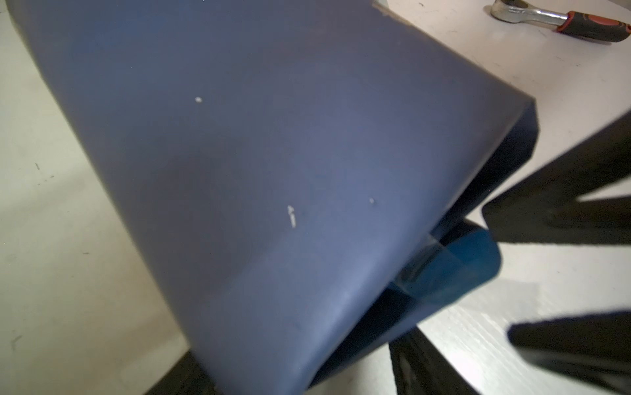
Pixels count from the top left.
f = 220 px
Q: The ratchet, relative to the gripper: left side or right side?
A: The lateral correction needed for the ratchet is to the right.
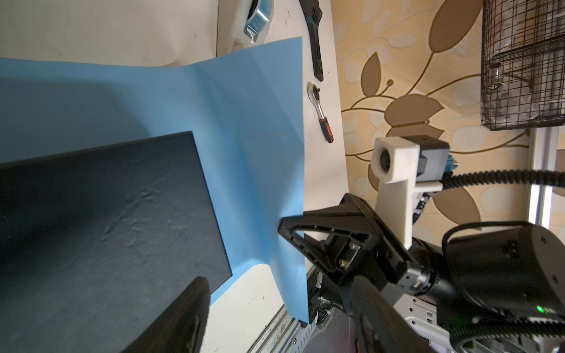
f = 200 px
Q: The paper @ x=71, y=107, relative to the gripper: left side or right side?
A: The lateral correction needed for the paper @ x=71, y=107 is to the left.
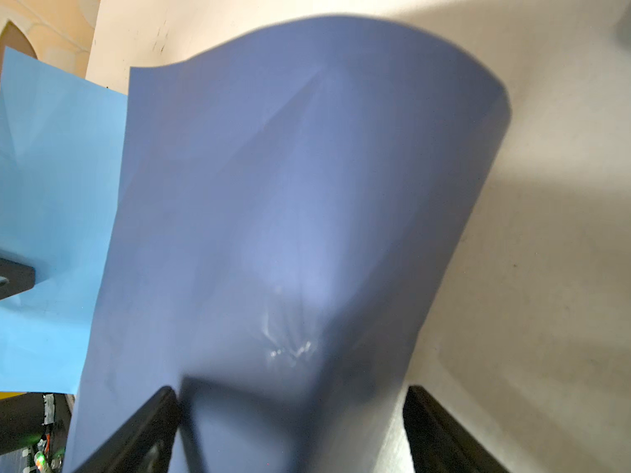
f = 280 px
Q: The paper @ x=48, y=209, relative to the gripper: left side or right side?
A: The lateral correction needed for the paper @ x=48, y=209 is to the left.
